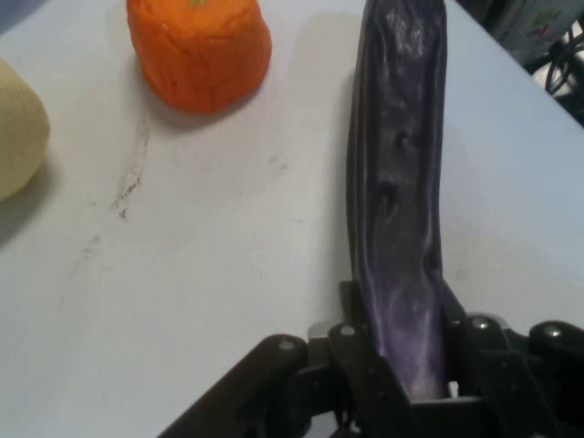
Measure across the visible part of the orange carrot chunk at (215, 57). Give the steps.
Real size ≈ 6.1 cm
Endpoints: (138, 57), (270, 57)
Size in the image = 270 - 138 = 132 px
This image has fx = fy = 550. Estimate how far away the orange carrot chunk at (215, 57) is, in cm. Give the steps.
Depth = focal length × real size / size in the image = 550 × 6.1 / 132 = 25.4 cm
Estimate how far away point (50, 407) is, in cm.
22.0
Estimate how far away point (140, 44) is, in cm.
23.9
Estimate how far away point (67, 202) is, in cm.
24.7
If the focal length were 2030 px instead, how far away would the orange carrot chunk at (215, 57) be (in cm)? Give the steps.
Depth = focal length × real size / size in the image = 2030 × 6.1 / 132 = 93.8 cm
